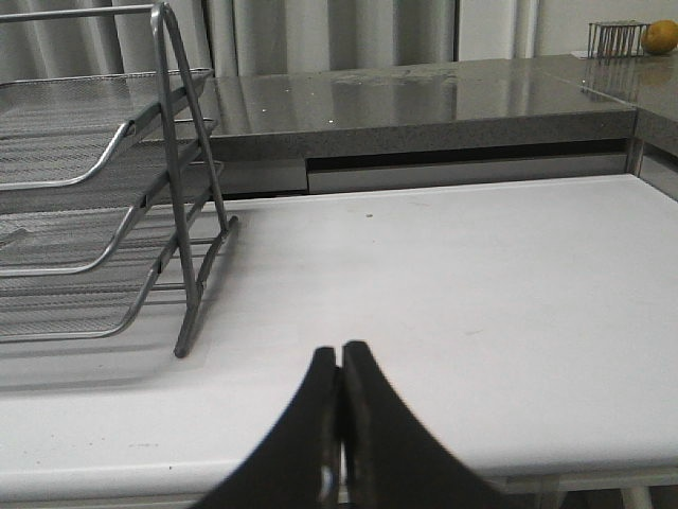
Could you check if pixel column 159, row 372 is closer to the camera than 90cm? yes
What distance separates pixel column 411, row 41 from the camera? roughly 122.4cm
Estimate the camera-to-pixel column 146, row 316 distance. roughly 49.7cm
